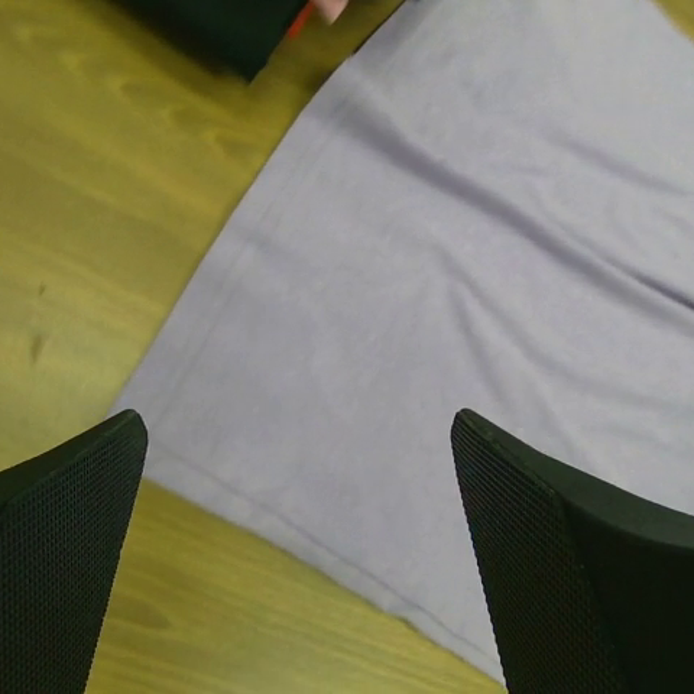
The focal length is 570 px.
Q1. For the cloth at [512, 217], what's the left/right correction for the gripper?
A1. right: 117 mm

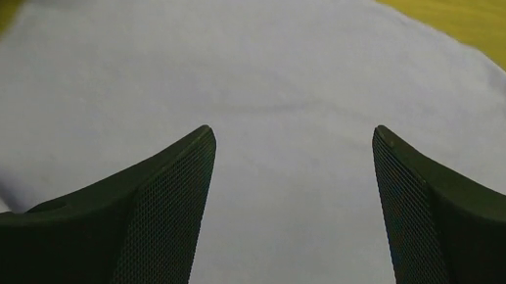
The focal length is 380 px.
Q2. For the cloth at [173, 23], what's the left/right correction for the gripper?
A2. left: 95 mm

